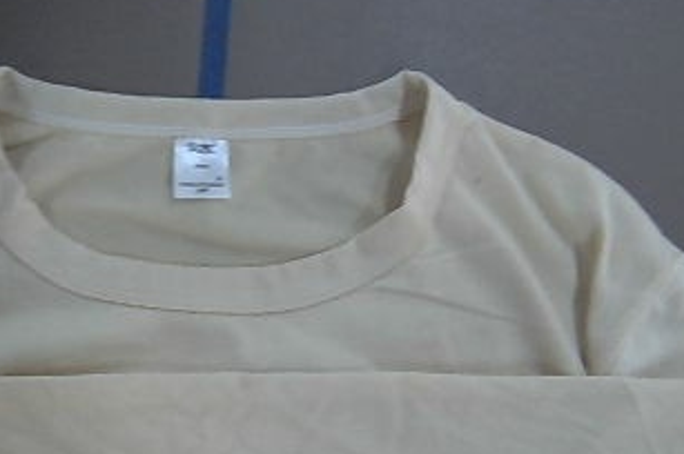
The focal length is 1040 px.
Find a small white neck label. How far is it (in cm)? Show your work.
Position in the image: (201, 159)
Endpoints: (202, 139), (202, 196)
Size in the image = 196 - 139 = 57 px
Actual size ≈ 2.1 cm
Distance from the camera = focal length × actual size / size in the image = 1040 × 2.1 / 57 = 38.3 cm
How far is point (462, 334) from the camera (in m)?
0.387
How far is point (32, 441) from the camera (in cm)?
33.5
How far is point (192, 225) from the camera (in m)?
0.368
